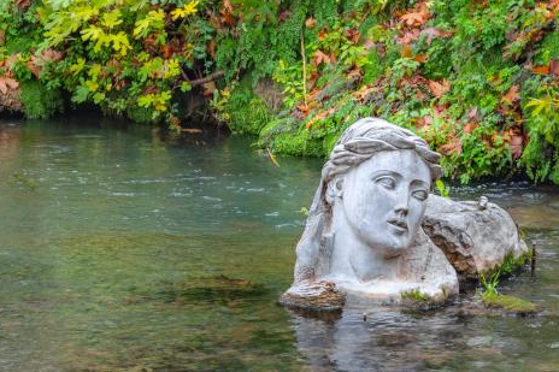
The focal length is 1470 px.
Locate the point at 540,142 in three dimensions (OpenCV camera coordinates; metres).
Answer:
(1.98, -0.34, 11.43)

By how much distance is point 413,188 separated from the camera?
8.23m

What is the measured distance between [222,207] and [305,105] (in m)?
2.37

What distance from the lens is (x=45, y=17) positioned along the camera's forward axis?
46.1 ft

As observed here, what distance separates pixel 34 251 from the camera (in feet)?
31.1

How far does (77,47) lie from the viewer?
14.0 m

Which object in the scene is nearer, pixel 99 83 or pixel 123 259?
pixel 123 259

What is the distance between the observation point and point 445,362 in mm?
7411

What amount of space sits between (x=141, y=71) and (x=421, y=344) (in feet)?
22.0

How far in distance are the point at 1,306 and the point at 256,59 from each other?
5.81 meters

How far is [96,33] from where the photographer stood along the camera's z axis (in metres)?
13.5

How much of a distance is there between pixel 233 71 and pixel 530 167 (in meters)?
3.44

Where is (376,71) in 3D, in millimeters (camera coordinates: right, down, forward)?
(825, -979, 12614)

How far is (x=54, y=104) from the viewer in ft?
46.7

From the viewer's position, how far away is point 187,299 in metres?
8.43

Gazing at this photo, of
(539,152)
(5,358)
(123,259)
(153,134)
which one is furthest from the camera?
(153,134)

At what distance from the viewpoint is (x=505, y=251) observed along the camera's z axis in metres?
8.91

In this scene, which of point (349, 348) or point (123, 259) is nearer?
point (349, 348)

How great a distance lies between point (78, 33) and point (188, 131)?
152 centimetres

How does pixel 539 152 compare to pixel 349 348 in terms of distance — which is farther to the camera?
pixel 539 152

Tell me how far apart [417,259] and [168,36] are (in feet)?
20.1

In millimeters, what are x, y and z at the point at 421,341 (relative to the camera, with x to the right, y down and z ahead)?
(728, 802, 7764)

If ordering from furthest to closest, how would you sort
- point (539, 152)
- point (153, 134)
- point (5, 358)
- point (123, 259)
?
point (153, 134)
point (539, 152)
point (123, 259)
point (5, 358)
